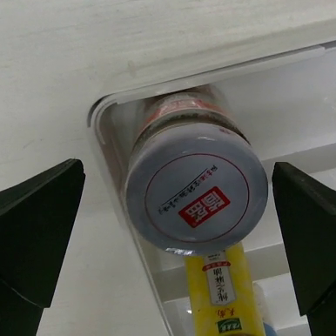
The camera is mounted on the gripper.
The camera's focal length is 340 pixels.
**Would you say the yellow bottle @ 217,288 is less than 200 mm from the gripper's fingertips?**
Yes

